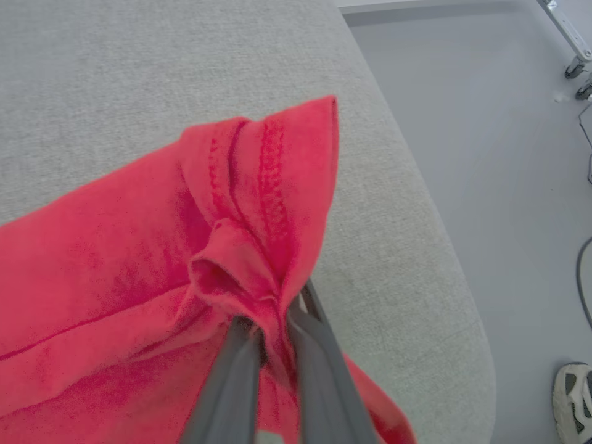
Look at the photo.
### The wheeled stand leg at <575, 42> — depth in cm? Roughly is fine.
79

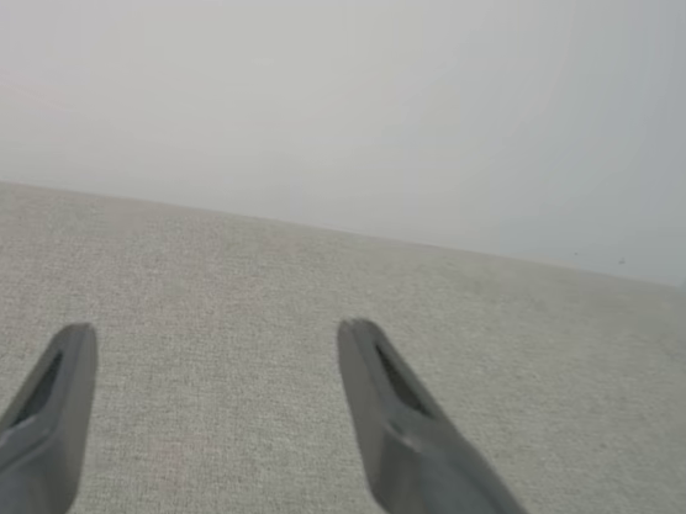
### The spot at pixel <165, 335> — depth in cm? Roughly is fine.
33

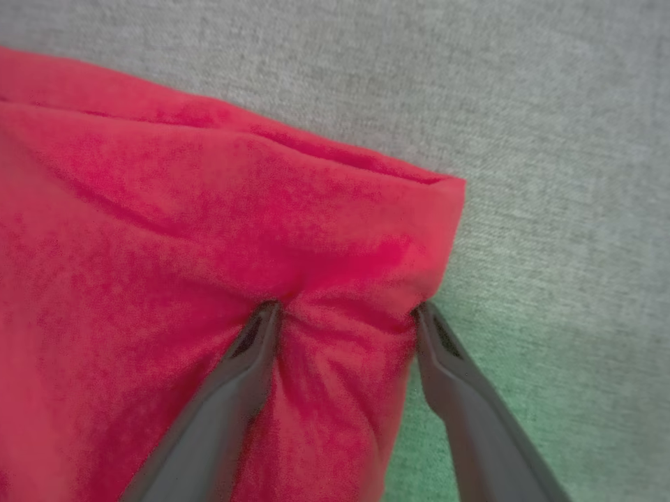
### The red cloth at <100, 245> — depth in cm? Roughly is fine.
9

